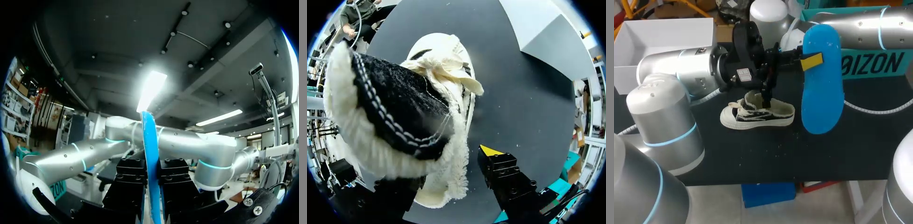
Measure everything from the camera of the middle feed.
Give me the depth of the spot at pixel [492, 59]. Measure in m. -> about 0.150 m
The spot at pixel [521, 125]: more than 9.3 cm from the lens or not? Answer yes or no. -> yes
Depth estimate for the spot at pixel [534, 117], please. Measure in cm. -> about 15.2 cm
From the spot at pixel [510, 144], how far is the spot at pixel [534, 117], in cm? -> about 7.4 cm
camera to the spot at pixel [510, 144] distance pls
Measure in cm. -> about 15.1 cm
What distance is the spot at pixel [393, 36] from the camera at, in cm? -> about 14.6 cm
